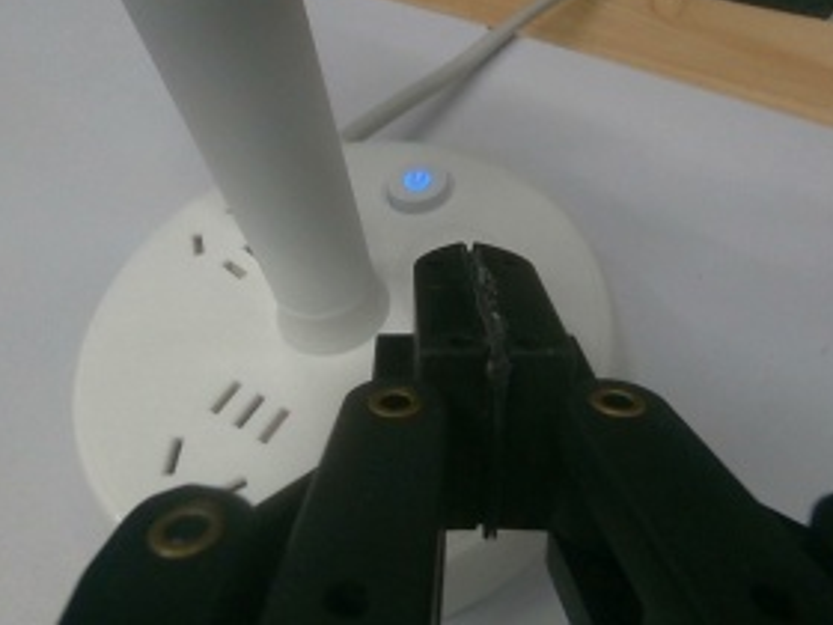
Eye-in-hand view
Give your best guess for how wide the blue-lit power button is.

1.5 cm

